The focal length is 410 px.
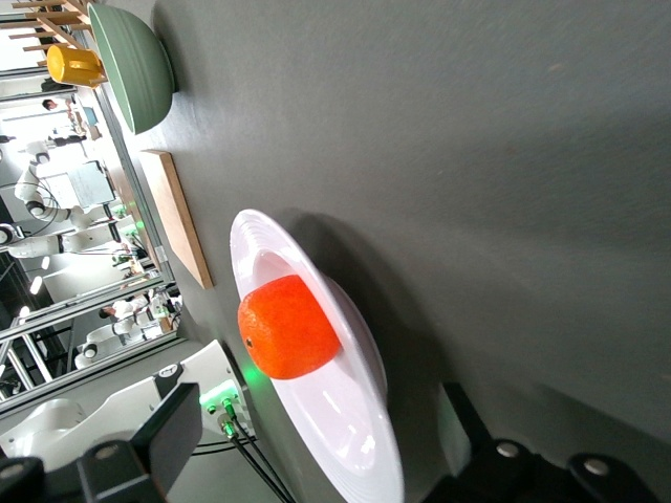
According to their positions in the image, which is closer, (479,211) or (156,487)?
(156,487)

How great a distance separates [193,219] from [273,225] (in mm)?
466

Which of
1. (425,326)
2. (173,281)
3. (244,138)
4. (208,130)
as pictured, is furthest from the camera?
(173,281)

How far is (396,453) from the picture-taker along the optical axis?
6.92 inches

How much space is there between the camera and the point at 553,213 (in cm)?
11.7

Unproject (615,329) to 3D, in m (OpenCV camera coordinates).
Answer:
(0.078, 0.022, 0.113)

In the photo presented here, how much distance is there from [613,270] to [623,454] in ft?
0.201

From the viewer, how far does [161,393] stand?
2.524ft

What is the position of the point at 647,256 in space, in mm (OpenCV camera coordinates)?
(77, 1, 100)

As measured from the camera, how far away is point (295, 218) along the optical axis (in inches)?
11.11

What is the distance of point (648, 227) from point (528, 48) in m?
0.055

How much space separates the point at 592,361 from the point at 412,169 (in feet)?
0.299

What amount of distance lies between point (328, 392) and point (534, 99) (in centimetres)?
26.1

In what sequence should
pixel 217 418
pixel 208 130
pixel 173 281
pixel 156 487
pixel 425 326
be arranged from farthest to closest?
pixel 173 281
pixel 217 418
pixel 208 130
pixel 425 326
pixel 156 487

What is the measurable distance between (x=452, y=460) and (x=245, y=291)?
24.4 centimetres

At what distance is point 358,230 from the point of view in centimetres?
21.5

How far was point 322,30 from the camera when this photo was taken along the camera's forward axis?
0.182 meters

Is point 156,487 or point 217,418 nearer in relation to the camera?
point 156,487

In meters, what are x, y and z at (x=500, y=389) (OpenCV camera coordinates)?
(0.065, 0.055, 0.162)

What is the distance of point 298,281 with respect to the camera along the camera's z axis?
26.0 cm

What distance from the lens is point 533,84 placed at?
0.360ft

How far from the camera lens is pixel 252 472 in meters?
0.805

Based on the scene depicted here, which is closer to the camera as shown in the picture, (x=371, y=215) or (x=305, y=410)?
(x=371, y=215)
